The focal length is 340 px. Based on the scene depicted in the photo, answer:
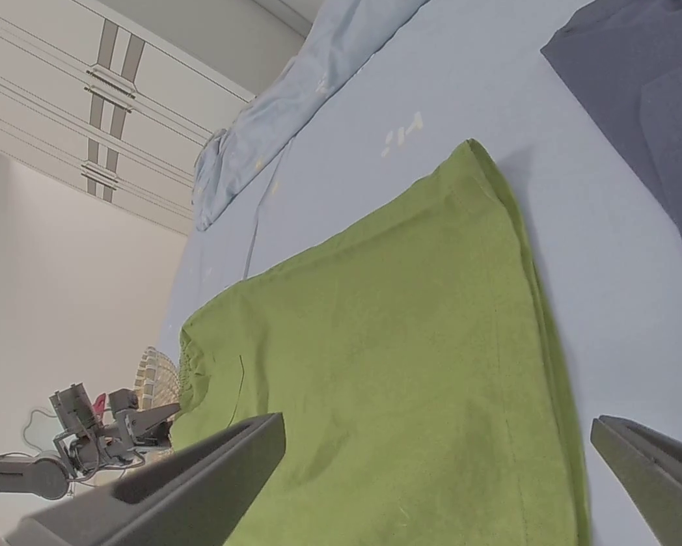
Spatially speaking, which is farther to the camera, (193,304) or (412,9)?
(193,304)

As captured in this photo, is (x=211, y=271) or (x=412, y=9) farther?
(x=211, y=271)

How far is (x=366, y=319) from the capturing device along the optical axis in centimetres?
22.2

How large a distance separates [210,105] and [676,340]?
1535 mm

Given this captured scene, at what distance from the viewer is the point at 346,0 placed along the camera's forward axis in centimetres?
48.2

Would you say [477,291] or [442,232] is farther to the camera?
[442,232]

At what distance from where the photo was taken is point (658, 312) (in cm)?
8.8

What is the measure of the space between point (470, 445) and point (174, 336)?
920mm

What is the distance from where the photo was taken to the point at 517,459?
114 mm

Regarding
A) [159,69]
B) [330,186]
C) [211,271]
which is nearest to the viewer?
[330,186]

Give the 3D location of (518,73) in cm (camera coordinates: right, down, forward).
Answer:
(11.6, -14.0, 18.8)

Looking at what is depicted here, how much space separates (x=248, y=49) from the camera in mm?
1210

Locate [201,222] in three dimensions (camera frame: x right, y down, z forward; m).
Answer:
(-0.421, -0.146, 1.007)

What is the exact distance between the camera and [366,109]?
1.220 ft

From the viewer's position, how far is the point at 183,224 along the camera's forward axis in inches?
90.23

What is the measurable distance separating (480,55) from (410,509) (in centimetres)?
32.0

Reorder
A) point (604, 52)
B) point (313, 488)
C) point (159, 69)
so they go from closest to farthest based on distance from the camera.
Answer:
point (604, 52) → point (313, 488) → point (159, 69)

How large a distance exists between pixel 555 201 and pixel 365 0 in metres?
0.464

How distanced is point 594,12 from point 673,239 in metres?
0.167

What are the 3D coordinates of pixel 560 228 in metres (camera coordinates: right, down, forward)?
(0.102, -0.021, 0.134)

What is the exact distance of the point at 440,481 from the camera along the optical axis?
133 millimetres

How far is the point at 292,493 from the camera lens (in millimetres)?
212

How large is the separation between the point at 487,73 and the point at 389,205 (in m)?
0.130
